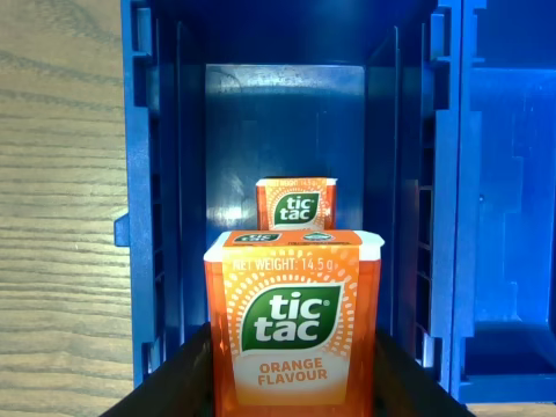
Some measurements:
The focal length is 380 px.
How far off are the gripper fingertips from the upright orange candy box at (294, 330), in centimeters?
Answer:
1.8 centimeters
